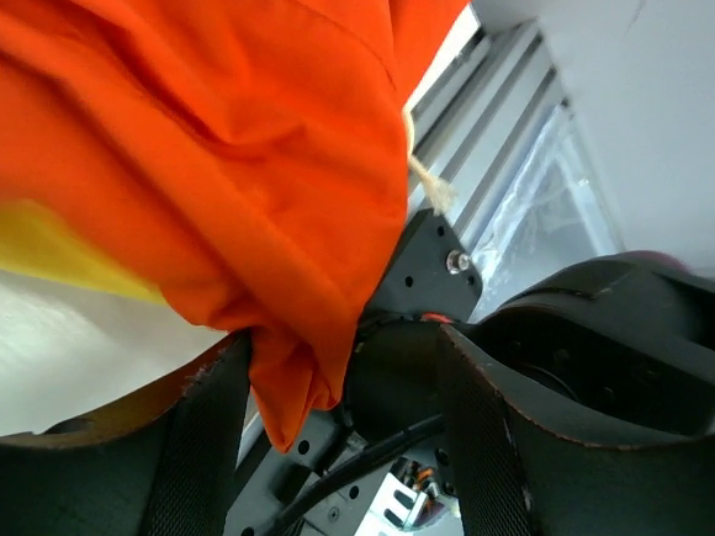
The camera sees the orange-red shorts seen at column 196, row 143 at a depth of 4.9 inches.
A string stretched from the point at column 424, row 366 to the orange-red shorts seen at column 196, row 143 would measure 4.6 inches.
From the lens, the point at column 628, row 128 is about 16.0 inches away.
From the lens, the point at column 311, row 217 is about 5.5 inches away.
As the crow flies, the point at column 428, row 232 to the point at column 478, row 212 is 2.5 inches.
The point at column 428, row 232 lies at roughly 10.8 inches from the camera.
